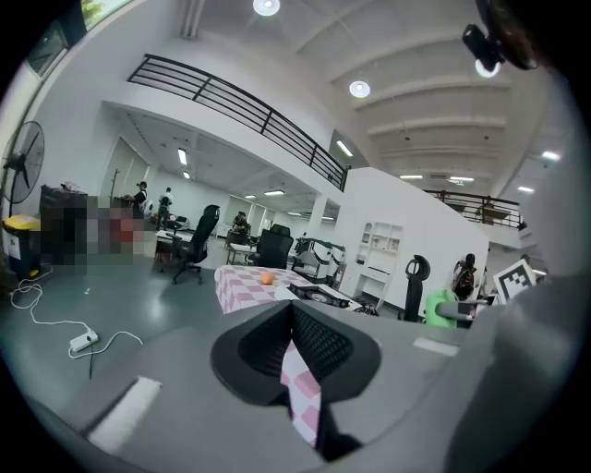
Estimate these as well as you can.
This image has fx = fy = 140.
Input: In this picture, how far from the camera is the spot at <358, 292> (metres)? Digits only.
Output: 3.10
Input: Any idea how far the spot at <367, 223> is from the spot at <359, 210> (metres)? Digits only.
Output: 0.53
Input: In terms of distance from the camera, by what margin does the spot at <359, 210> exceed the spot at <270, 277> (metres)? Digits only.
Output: 2.96
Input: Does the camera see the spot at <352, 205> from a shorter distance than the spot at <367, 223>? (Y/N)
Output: N
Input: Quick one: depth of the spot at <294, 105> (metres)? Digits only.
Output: 2.96
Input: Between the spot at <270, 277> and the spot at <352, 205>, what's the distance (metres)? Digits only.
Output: 3.88
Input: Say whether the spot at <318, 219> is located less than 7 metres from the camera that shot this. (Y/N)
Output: Y
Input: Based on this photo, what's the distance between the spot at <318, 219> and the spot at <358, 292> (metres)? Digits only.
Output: 2.19
